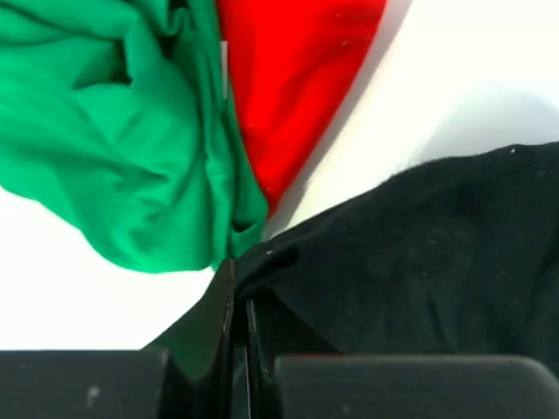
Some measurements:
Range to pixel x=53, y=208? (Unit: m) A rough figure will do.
Around 0.31 metres

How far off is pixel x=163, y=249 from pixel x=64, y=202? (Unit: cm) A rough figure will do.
Around 8 centimetres

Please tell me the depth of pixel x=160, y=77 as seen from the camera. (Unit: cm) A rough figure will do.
Around 20 centimetres

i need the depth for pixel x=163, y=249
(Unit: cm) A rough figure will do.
Around 27 centimetres

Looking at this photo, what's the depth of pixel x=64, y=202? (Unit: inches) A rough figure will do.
Around 12 inches

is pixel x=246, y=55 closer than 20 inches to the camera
Yes

